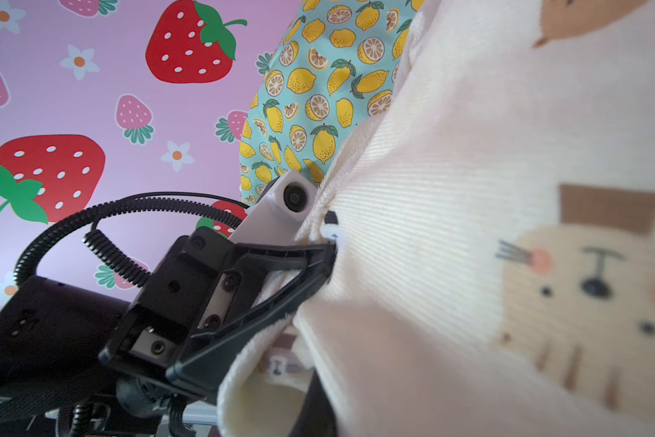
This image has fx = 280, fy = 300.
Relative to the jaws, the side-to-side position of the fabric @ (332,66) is 0.020 m left.
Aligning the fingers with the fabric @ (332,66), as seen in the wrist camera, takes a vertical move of 0.056 m up.
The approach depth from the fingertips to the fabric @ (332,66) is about 0.299 m.
